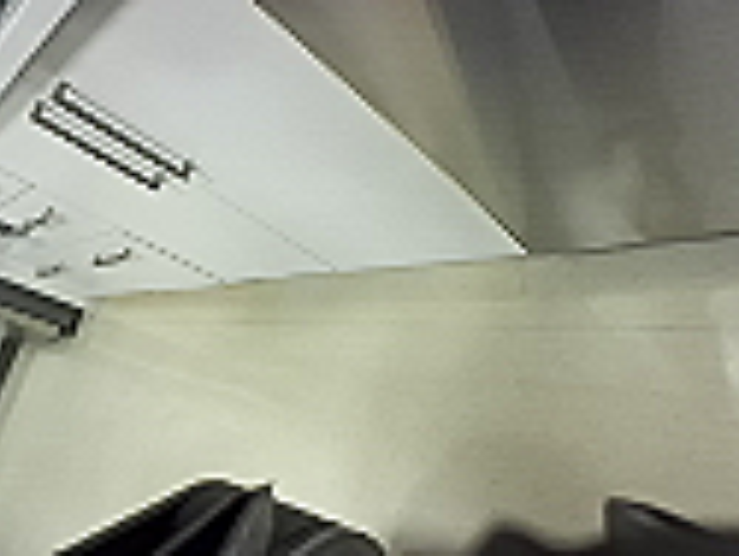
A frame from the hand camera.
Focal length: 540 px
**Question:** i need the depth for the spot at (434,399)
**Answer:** 105.1 cm

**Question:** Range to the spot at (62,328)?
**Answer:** 245.0 cm

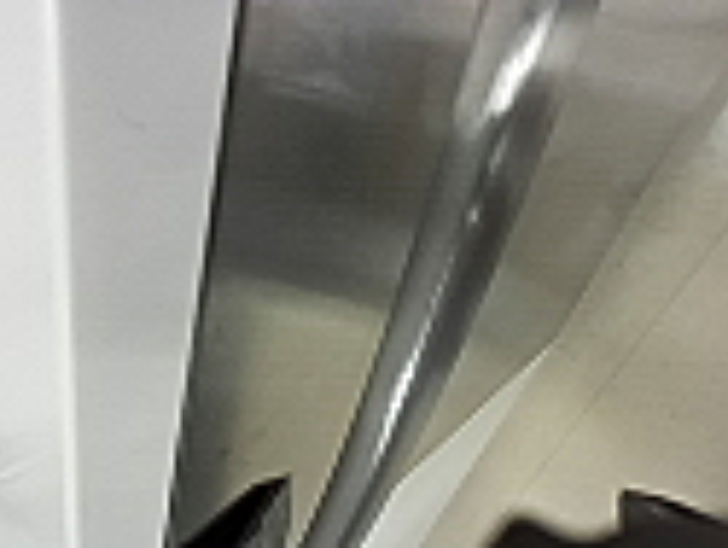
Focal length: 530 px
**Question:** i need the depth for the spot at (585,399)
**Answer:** 94.7 cm

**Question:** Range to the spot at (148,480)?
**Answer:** 18.8 cm

